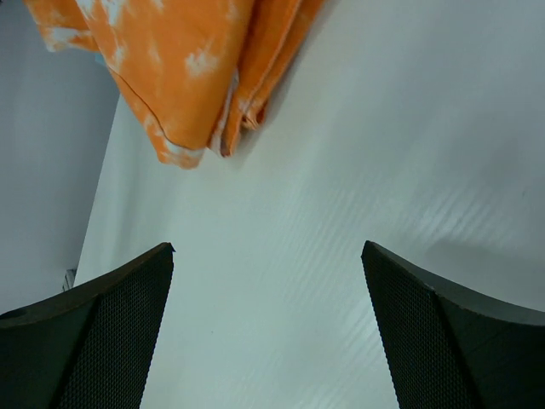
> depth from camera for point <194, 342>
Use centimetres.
32.0 cm
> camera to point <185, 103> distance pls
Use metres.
0.253 m
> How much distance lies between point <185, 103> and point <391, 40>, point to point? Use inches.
5.9 in
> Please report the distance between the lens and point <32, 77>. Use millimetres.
489 mm
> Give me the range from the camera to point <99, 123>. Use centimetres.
57.4 cm
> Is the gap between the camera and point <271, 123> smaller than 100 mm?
no
